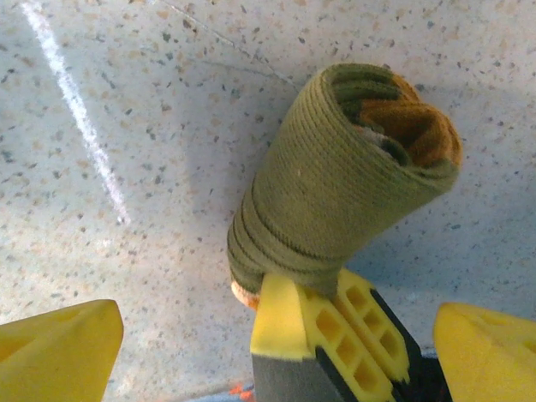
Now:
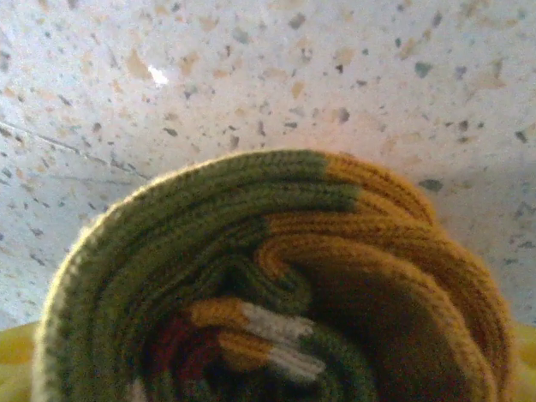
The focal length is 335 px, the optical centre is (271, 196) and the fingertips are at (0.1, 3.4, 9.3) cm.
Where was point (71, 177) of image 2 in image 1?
[219, 64]
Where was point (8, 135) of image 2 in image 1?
[189, 26]
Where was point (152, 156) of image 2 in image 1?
[283, 54]
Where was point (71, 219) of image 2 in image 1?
[202, 97]
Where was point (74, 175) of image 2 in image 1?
[222, 62]
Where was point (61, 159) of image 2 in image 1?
[218, 49]
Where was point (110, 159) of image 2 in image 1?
[254, 53]
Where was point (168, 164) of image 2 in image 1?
[290, 60]
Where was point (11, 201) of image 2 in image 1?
[158, 79]
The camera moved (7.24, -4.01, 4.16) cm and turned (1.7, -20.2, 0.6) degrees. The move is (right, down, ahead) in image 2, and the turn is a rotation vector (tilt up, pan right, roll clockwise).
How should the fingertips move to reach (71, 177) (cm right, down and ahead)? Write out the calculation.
In image 1: (219, 64)
Lens distortion: small
Without the rotation = (219, 64) rotated by (-1.7, 20.2, -0.6) degrees = (337, 74)
Shift in x = 337 - 71 = 266 px
Pixels from centre = 337 - 271 = 66 px
Depth = (focal length * move right - pixels from centre * move ahead) / shift = (335 * 7.24 - 66 * 4.16) / 266 = (2425.4 - 274.56) / 266 = 2150.84 / 266 = 8.1 cm
Right of the camera = (x - centre x) * depth / focal length = (71 - 271) * 8.1 / 335 = -4.8 cm
Down from the camera = (y - centre y) * depth / focal length = (177 - 196) * 8.1 / 335 = -0.5 cm
From the fingertips = (right, down, depth) - fingertips = (-4.8, -0.5, 8.1) - (0.1, 3.4, 9.3) = (-4.9, -3.9, -1.2) cm
Would closing now pinch that exact spot? no
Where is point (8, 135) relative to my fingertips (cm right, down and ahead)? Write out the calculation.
In image 1: (189, 26)
Lens distortion: small
Without the rotation = (189, 26) rotated by (-1.7, 20.2, -0.6) degrees = (307, 42)
Shift in x = 307 - 8 = 299 px
Pixels from centre = 307 - 271 = 36 px
Depth = (focal length * move right - pixels from centre * move ahead) / shift = (335 * 7.24 - 36 * 4.16) / 299 = (2425.4 - 149.76) / 299 = 2275.64 / 299 = 7.6 cm
Right of the camera = (x - centre x) * depth / focal length = (8 - 271) * 7.6 / 335 = -6.0 cm
Down from the camera = (y - centre y) * depth / focal length = (135 - 196) * 7.6 / 335 = -1.4 cm
From the fingertips = (right, down, depth) - fingertips = (-6.0, -1.4, 7.6) - (0.1, 3.4, 9.3) = (-6.1, -4.8, -1.7) cm
Would closing now pinch that exact spot? no
